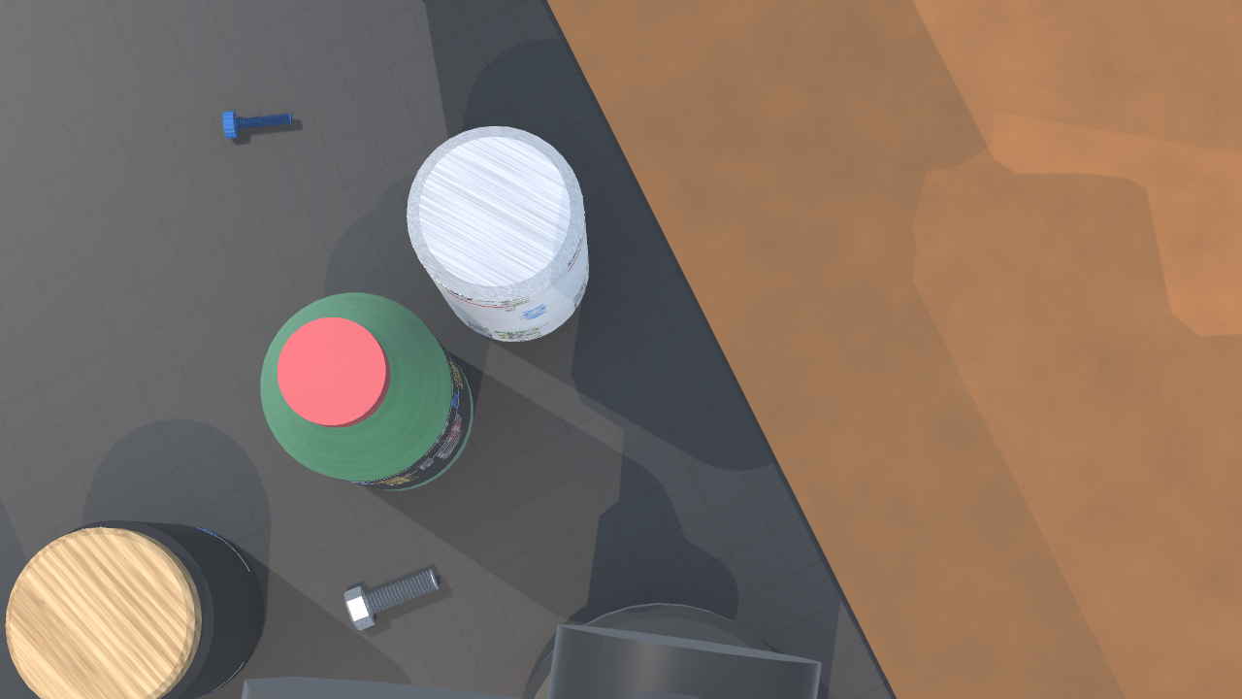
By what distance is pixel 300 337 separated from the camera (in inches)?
24.08

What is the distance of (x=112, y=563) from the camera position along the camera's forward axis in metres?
0.657

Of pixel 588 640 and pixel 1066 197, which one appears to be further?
pixel 1066 197

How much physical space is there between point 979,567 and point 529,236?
2.936 feet

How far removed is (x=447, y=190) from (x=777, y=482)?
0.625 feet

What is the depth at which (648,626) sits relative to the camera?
74.3 centimetres

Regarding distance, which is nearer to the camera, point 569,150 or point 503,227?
point 503,227

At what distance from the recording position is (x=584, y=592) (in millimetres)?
779

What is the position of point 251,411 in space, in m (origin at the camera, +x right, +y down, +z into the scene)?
(-0.131, 0.022, 0.785)

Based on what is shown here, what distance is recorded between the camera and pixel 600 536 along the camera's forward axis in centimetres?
78.1

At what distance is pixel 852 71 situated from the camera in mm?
1520

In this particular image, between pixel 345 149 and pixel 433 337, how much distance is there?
5.97 inches

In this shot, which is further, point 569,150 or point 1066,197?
point 1066,197

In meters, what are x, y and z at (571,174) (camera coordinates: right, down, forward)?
(-0.015, -0.052, 0.660)

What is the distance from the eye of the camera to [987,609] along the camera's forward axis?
1.487 m

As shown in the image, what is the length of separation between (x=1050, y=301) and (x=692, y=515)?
0.778 metres

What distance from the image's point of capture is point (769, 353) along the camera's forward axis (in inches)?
59.15
